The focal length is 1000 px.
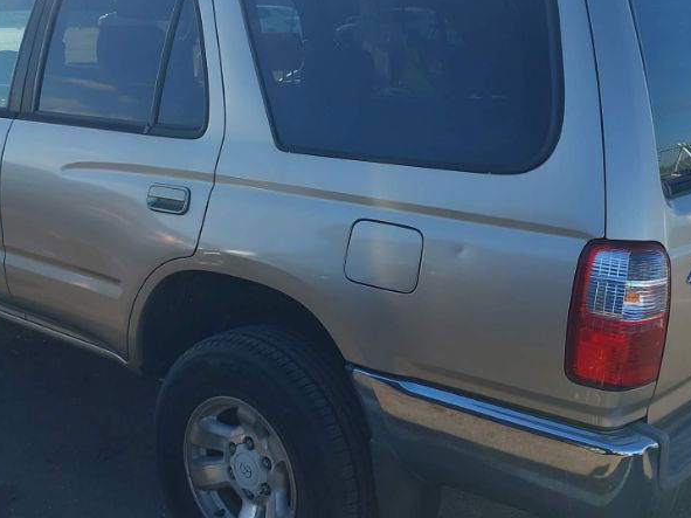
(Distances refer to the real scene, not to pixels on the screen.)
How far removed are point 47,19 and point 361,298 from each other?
188 centimetres

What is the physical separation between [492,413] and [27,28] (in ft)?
7.91

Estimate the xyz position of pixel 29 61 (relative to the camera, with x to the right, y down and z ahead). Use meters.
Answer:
(-1.20, -0.75, 3.77)

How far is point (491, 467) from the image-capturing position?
2613 millimetres

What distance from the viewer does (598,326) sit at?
7.83 feet

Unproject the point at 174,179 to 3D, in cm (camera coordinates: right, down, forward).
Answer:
(-54, -25, 316)

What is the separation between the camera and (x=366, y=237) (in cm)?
269

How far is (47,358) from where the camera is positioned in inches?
204

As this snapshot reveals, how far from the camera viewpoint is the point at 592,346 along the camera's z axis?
2400 millimetres

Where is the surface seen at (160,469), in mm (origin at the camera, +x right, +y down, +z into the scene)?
(-613, 697, 3328)

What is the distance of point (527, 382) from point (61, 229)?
1.82 meters

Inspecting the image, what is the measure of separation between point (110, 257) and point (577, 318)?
169 centimetres

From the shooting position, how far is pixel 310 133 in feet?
9.54

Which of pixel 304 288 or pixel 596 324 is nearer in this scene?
pixel 596 324

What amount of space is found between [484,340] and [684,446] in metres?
0.63

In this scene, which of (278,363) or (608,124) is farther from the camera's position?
(278,363)

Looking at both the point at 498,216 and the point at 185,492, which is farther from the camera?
the point at 185,492

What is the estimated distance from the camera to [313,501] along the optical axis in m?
2.88

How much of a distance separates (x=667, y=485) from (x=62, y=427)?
2770 mm

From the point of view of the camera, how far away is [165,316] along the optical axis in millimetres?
3437

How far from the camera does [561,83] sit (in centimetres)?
248
